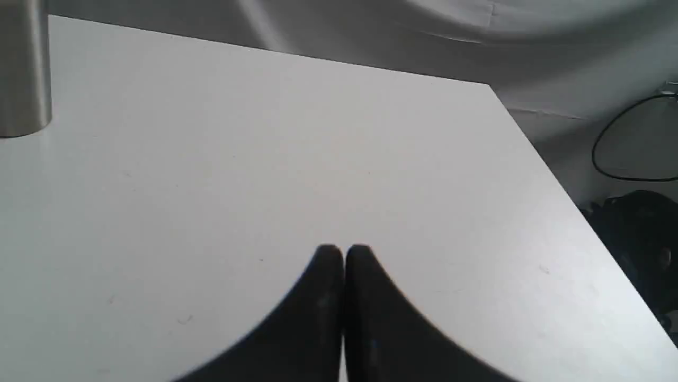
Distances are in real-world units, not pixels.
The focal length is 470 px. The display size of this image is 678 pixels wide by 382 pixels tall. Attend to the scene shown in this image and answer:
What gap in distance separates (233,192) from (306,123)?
0.15m

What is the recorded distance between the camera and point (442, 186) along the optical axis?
0.48 metres

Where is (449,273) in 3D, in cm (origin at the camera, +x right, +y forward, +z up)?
(8.7, 37.8, -7.4)

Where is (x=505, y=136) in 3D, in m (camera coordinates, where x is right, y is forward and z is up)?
(0.211, 0.611, 0.056)

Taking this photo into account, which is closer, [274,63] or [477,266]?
[477,266]

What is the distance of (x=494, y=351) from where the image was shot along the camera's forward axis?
0.33m

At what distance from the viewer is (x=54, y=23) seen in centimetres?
57.3

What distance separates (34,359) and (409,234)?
0.897ft

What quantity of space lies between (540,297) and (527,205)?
131 millimetres

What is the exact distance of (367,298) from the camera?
0.308 ft

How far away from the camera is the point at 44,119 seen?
407 mm

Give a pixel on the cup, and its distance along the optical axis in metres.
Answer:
(23, 68), 0.381 metres

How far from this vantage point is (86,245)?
316 mm

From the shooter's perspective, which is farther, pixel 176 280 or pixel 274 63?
pixel 274 63

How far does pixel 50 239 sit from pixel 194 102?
22.4 cm

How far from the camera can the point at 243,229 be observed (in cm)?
36.3

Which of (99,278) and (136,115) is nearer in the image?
(99,278)

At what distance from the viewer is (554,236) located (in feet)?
1.49

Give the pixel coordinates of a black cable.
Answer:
(594, 150)
